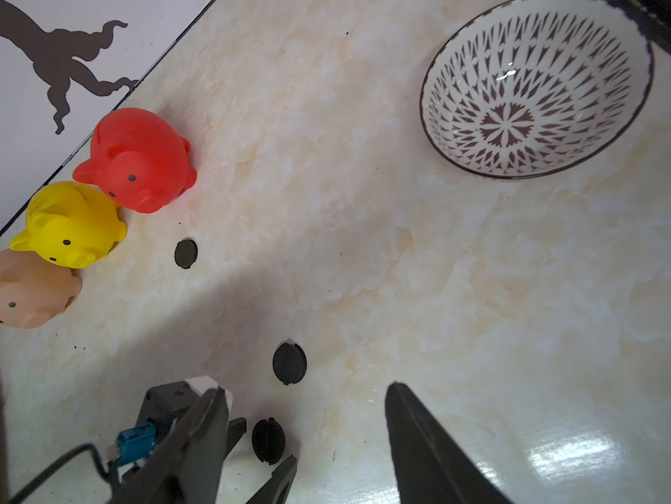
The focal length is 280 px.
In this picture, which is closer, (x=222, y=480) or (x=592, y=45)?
(x=592, y=45)

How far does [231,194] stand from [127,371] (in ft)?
0.883

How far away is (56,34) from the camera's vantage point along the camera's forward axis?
38.5 centimetres

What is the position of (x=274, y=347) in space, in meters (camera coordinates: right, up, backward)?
(-0.066, -0.093, -0.292)

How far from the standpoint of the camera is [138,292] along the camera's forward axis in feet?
1.241

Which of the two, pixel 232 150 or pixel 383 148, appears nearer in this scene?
pixel 383 148

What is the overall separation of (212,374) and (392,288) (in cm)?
22.2

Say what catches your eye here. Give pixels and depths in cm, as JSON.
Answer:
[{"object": "patterned white bowl", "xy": [536, 87], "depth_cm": 22.1}, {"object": "table", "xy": [480, 305], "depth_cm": 23.6}]

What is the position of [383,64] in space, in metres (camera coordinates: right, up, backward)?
(0.049, 0.182, -0.295)

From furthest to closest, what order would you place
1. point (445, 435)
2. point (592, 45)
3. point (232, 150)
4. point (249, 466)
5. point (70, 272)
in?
1. point (70, 272)
2. point (232, 150)
3. point (249, 466)
4. point (592, 45)
5. point (445, 435)

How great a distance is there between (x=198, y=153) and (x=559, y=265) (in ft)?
1.350

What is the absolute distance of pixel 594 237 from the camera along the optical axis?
8.61 inches

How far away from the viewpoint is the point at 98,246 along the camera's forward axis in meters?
0.364

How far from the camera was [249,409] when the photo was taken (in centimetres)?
29.1

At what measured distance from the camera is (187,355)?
0.330 m

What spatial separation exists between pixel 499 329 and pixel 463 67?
185mm

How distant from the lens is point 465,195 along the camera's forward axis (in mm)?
250

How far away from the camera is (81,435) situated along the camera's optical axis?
0.376 m
